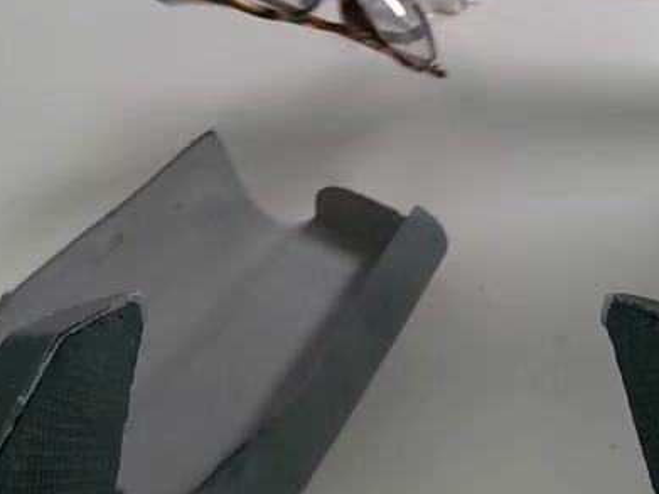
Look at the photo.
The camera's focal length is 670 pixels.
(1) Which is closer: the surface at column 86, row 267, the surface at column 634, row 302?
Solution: The surface at column 634, row 302
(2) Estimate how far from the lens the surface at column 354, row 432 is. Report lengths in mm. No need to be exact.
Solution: 220 mm
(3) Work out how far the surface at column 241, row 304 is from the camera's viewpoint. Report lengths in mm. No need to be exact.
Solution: 263 mm
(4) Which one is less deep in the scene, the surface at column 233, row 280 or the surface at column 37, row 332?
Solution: The surface at column 37, row 332
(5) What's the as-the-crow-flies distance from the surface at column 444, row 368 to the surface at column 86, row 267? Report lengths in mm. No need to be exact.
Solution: 137 mm
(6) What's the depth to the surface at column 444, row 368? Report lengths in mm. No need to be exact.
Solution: 239 mm
